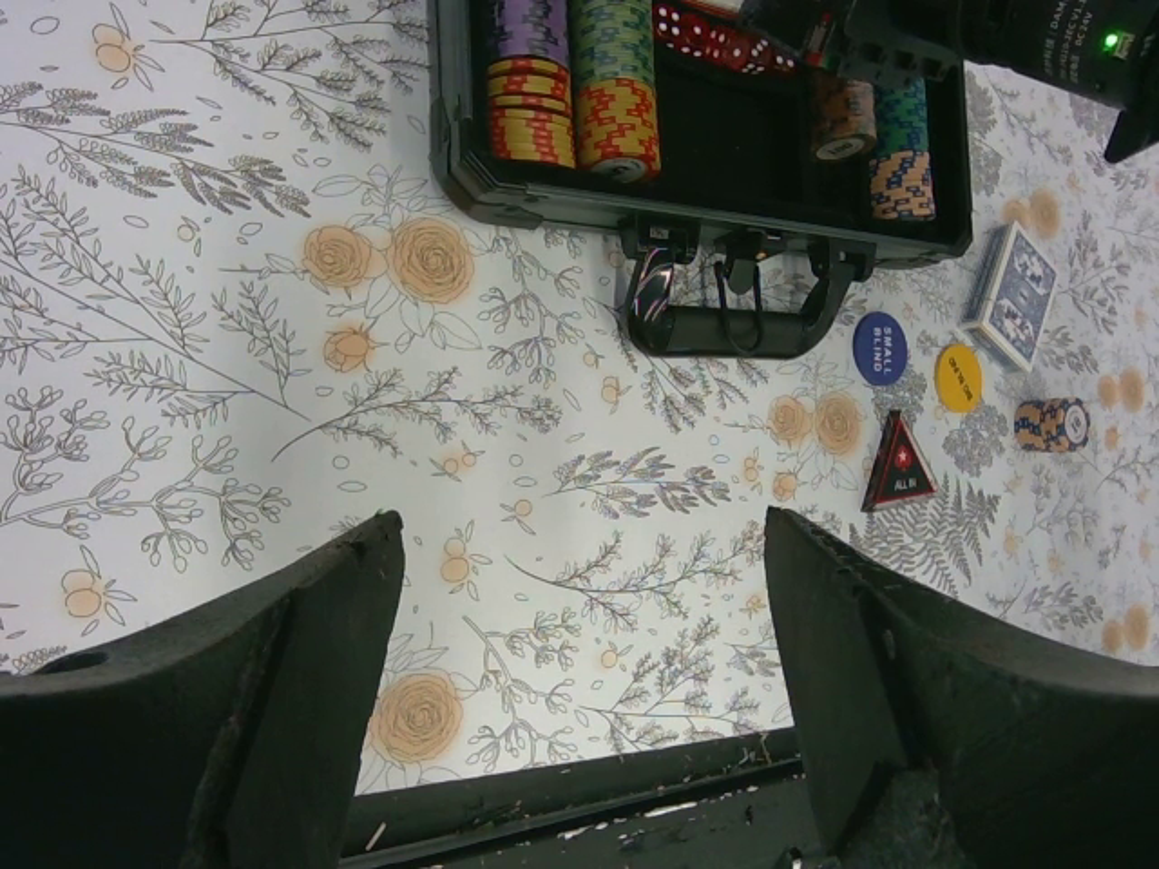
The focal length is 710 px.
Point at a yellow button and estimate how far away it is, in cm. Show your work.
Location: (958, 379)
Opposite edges: (958, 344), (958, 413)
Span in the image = 413 − 344 = 69 px
Physical span ≈ 4.8 cm
Distance = focal length × physical span / span in the image = 710 × 4.8 / 69 = 49.4 cm
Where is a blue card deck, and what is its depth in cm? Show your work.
Location: (1013, 296)
Opposite edges: (994, 352), (1031, 242)
Span in the image = √((1031 − 994)² + (352 − 242)²) = 116 px
Physical span ≈ 8.7 cm
Distance = focal length × physical span / span in the image = 710 × 8.7 / 116 = 53.2 cm
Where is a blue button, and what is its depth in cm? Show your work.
Location: (879, 346)
Opposite edges: (881, 312), (881, 386)
Span in the image = 386 − 312 = 74 px
Physical span ≈ 4.8 cm
Distance = focal length × physical span / span in the image = 710 × 4.8 / 74 = 46.1 cm
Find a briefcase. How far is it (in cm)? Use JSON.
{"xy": [527, 187], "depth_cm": 28.6}
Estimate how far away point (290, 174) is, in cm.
29.2
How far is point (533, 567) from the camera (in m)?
0.338
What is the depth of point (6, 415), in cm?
24.5
